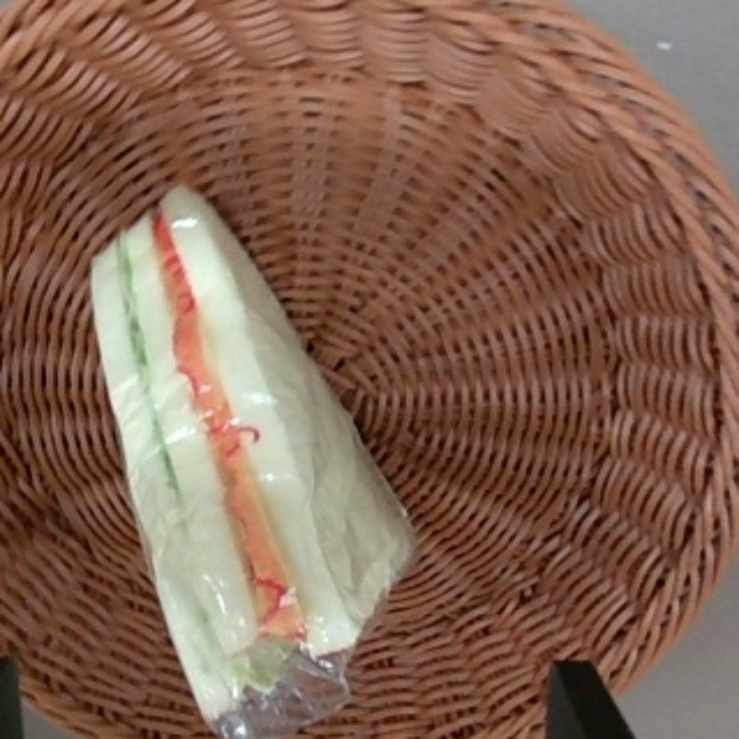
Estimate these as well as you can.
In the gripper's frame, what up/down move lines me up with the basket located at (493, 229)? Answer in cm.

up: 8.1

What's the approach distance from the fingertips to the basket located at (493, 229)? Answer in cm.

14.4

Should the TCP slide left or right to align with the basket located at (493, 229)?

right

